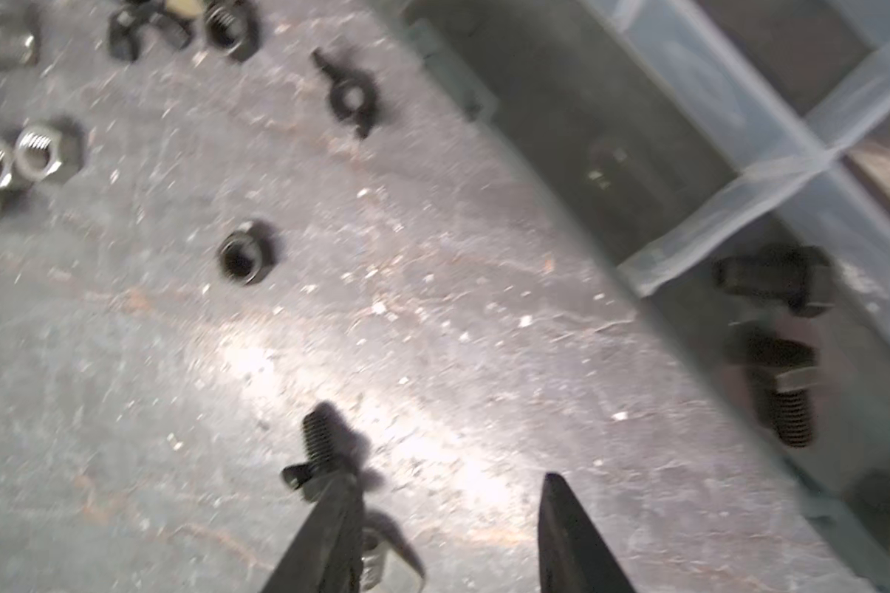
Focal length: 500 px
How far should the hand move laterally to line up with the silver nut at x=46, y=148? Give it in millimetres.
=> For the silver nut at x=46, y=148: 197 mm left.
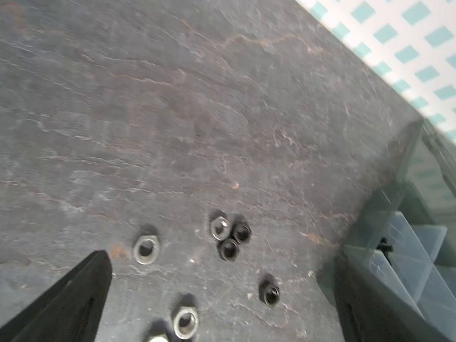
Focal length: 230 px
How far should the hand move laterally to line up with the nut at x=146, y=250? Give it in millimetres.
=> For the nut at x=146, y=250: 71 mm left.
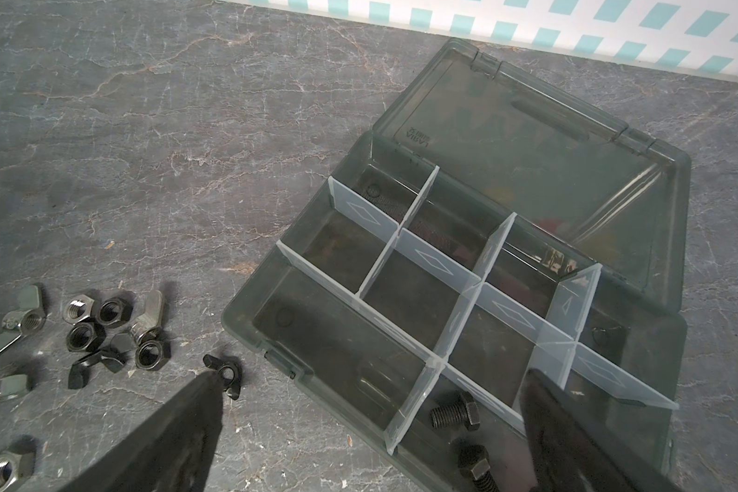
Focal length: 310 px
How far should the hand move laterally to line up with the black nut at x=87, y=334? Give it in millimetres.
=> For the black nut at x=87, y=334: 240 mm left.
